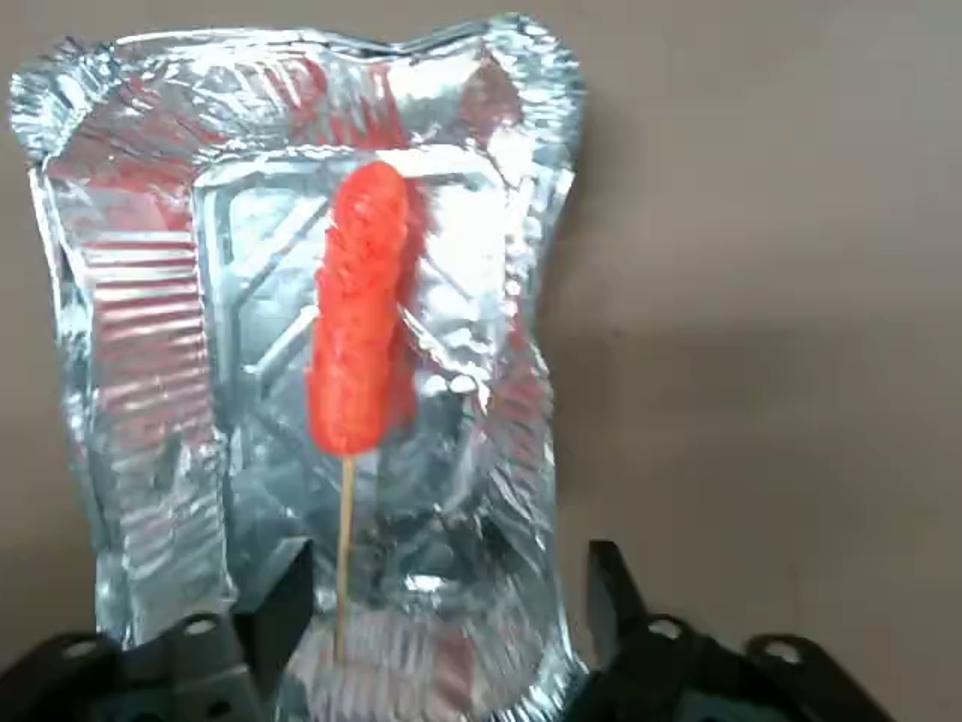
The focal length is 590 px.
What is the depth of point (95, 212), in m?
0.173
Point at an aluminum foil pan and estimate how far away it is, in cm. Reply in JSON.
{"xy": [143, 346], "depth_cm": 19.0}
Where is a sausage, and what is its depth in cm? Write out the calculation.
Location: (358, 307)
Opposite edges: (345, 456), (371, 163)
Size in the image = √((371 − 345)² + (456 − 163)²) = 294 px
Real size ≈ 9.8 cm
Depth = focal length × real size / size in the image = 590 × 9.8 / 294 = 19.7 cm
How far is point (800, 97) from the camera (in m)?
0.195
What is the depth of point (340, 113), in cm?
18.2
